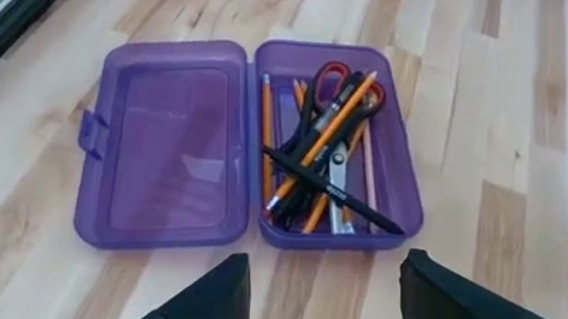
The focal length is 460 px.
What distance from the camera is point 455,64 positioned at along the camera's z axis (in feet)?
1.813

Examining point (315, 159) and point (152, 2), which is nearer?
point (315, 159)

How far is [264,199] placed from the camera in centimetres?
40.0

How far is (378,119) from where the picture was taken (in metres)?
0.467

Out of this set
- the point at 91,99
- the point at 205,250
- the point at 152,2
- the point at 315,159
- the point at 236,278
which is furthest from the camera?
the point at 152,2

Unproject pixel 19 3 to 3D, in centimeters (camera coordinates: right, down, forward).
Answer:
(-27.2, -15.9, 48.2)

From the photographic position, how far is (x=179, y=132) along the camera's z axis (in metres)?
0.436

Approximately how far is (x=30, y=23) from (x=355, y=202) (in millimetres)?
381

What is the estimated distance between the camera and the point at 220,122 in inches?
17.64

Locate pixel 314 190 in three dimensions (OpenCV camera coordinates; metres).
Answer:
(0.026, 0.028, 0.397)

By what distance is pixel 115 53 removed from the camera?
1.537 ft

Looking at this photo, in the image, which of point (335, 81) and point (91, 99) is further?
point (335, 81)

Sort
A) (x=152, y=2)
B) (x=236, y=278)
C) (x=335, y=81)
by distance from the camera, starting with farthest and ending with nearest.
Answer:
(x=152, y=2) → (x=335, y=81) → (x=236, y=278)

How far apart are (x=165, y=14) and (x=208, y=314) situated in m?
0.505

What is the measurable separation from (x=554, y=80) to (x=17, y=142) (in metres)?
0.591

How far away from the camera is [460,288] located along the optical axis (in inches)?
3.27

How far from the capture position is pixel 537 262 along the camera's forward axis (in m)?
0.415

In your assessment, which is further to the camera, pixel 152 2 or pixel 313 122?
pixel 152 2

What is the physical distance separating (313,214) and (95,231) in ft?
0.582

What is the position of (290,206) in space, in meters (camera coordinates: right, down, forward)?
(0.005, 0.041, 0.392)

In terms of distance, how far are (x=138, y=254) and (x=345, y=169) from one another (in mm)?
201

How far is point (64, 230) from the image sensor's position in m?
0.369

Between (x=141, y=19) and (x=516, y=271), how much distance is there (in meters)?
0.460
